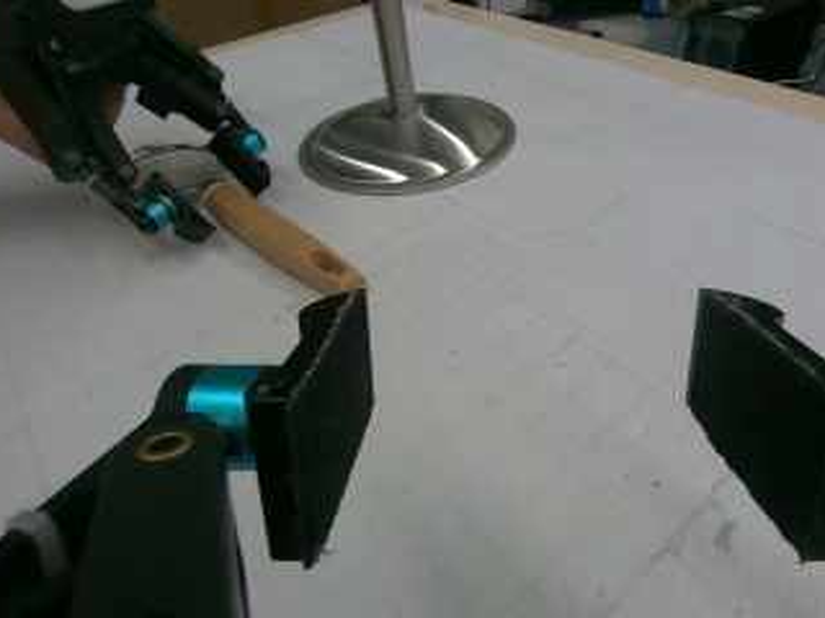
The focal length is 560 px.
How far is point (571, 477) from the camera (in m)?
0.191
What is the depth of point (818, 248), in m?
0.271
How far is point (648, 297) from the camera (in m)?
0.254
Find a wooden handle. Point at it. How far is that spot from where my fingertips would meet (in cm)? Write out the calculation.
Where the fingertips would meet: pixel (517, 341), depth ≈ 11.2 cm
Wooden handle: pixel (274, 238), depth ≈ 28.1 cm
Forward = object depth − fingertip depth = 28.1 − 11.2 = 16.9 cm
Right of the fingertips ≈ -10.9 cm
Down from the fingertips ≈ -4.2 cm
Distance = √(forward² + right² + down²) = √(16.9² + (-10.9)² + (-4.2)²) = 20.5 cm
